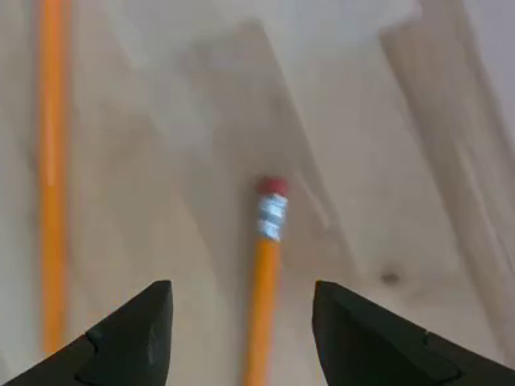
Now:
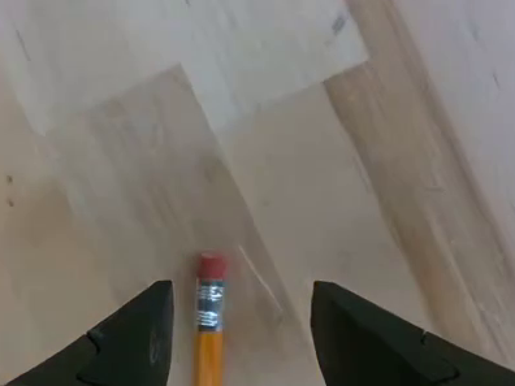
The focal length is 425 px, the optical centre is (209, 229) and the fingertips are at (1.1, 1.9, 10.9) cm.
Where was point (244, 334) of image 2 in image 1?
[297, 244]
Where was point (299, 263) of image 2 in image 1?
[348, 187]
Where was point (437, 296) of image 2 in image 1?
[463, 223]
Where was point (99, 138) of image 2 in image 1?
[186, 77]
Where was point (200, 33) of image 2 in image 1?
out of view
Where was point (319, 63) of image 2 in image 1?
[377, 14]
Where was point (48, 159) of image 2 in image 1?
[142, 93]
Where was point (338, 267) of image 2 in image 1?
[379, 192]
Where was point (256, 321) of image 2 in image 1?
[308, 233]
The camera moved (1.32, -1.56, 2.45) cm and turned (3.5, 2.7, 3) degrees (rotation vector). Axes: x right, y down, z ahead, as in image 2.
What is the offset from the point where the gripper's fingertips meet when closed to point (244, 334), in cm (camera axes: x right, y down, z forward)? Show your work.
In image 1: (297, 244)
Lens distortion: small
Corrected for the turn = (297, 244) rotated by (-3.5, -2.7, -3) degrees = (278, 266)
Shift in y = 266 − 334 = -68 px
Pixels from centre = 266 − 229 = 37 px
Depth = (focal length × move down − pixels from centre × move ahead) ÷ shift = (425 × (-1.56) − 37 × 2.45) ÷ (-68) = (-663 − 90.65) ÷ (-68) = -753.65 ÷ (-68) = 11.1 cm
Right of the camera = (x − centre x) × depth ÷ focal length = (244 − 209) × 11.1 ÷ 425 = 0.9 cm
Down from the camera = (y − centre y) × depth ÷ focal length = (334 − 229) × 11.1 ÷ 425 = 2.7 cm
Offset = (right, down, depth) − fingertips = (0.9, 2.7, 11.1) − (1.1, 1.9, 10.9) = (-0.2, 0.8, 0.2) cm
Between the fingers? yes
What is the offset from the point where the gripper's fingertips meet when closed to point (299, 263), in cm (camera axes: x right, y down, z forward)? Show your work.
In image 1: (348, 187)
Lens distortion: small
Corrected for the turn = (348, 187) rotated by (-3.5, -2.7, -3) degrees = (324, 207)
Shift in y = 207 − 263 = -56 px
Pixels from centre = 207 − 229 = -22 px
Depth = (focal length × move down − pixels from centre × move ahead) ÷ shift = (425 × (-1.56) − (-22) × 2.45) ÷ (-56) = (-663 − (-53.9)) ÷ (-56) = -609.1 ÷ (-56) = 10.9 cm
Right of the camera = (x − centre x) × depth ÷ focal length = (299 − 209) × 10.9 ÷ 425 = 2.3 cm
Down from the camera = (y − centre y) × depth ÷ focal length = (263 − 229) × 10.9 ÷ 425 = 0.9 cm
Offset = (right, down, depth) − fingertips = (2.3, 0.9, 10.9) − (1.1, 1.9, 10.9) = (1.2, -1.0, 0.0) cm
Between the fingers? yes
